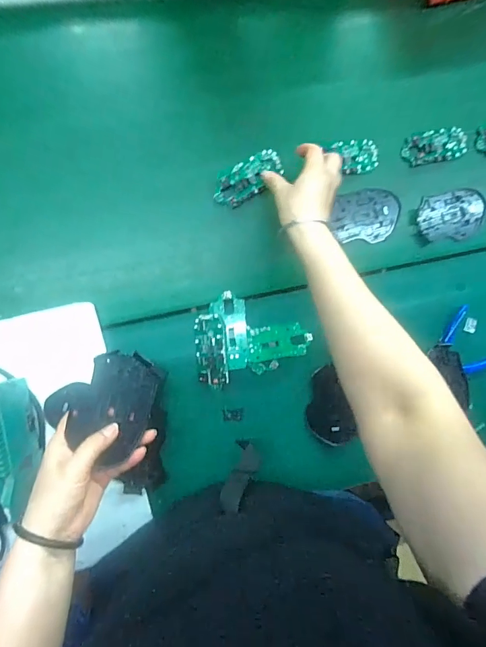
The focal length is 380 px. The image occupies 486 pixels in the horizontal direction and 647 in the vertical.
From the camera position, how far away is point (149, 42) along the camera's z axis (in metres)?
0.517

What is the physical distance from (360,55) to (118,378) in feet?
1.817

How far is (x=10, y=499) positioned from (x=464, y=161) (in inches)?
28.55

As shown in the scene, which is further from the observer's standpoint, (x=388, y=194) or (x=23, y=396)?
(x=388, y=194)

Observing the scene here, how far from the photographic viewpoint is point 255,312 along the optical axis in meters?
0.507

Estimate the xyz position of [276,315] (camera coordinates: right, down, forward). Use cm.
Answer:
(4.5, -1.1, 51.4)

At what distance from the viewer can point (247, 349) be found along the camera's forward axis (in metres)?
0.496

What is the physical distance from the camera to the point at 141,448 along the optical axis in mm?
397

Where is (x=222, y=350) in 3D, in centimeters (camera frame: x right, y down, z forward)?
(-2.6, 3.4, 48.4)

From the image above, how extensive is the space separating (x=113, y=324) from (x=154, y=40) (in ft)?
1.276

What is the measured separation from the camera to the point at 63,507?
337 mm

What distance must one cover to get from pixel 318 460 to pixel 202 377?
204mm

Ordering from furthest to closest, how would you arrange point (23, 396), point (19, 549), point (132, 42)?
point (132, 42) > point (23, 396) > point (19, 549)

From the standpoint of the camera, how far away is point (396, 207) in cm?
54.9

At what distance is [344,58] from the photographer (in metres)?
0.548

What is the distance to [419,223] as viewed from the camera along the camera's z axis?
55.5 cm

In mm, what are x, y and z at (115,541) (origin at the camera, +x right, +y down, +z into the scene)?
(-169, 289, 507)

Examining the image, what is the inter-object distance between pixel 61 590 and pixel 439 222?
0.625m

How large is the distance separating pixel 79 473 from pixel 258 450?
25.2 cm

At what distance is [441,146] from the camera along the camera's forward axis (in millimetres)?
554

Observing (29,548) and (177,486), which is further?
(177,486)

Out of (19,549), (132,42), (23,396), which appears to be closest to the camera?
(19,549)

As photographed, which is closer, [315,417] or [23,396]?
[23,396]
